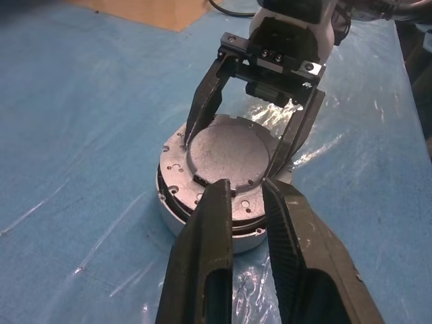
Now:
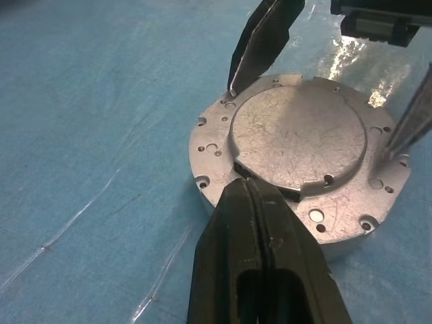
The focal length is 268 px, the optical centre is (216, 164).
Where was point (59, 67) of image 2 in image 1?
[24, 93]
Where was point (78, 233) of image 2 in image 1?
[30, 224]
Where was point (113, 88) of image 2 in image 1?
[70, 116]
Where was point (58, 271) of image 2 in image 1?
[11, 250]
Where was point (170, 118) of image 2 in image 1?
[113, 144]
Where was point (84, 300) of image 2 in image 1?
[30, 270]
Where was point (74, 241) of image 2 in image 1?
[26, 230]
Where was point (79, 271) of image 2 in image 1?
[29, 250]
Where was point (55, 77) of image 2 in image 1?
[20, 102]
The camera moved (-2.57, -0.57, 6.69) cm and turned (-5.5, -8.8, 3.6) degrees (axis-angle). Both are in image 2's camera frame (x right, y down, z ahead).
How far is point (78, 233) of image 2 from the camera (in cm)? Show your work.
Same point in image 1: (30, 224)
Lens distortion: small
With the camera's turn undone = (30, 224) rotated by (5.5, 8.8, -3.6) degrees = (91, 203)
Disparity in y = 203 - 233 = -30 px
Pixels from centre = 203 - 164 = 39 px
Depth = (focal length × move down - pixels from centre × move ahead) / disparity = (268 × (-0.57) - 39 × 6.69) / (-30) = (-152.76 - 260.91) / (-30) = -413.67 / (-30) = 13.8 cm
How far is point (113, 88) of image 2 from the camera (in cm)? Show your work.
Same point in image 1: (70, 116)
Lens distortion: small
With the camera's turn undone = (70, 116) rotated by (5.5, 8.8, -3.6) degrees = (114, 101)
Disparity in y = 101 - 88 = 13 px
Pixels from centre = 101 - 164 = -63 px
Depth = (focal length × move down - pixels from centre × move ahead) / disparity = (268 × (-0.57) - (-63) × 6.69) / 13 = (-152.76 - (-421.47)) / 13 = 268.71 / 13 = 20.7 cm
